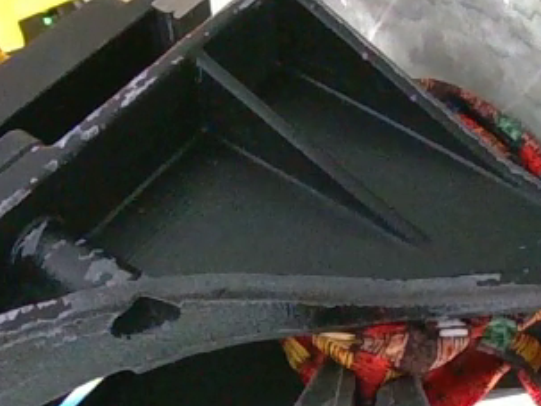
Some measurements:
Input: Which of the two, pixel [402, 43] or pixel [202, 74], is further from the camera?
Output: pixel [402, 43]
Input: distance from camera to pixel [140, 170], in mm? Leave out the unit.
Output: 132
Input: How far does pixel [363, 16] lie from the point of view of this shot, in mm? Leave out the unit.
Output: 188
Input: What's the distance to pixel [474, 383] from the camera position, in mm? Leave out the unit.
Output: 147
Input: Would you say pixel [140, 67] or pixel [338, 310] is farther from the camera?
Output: pixel [140, 67]
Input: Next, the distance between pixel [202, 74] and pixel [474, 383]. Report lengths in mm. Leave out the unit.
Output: 77
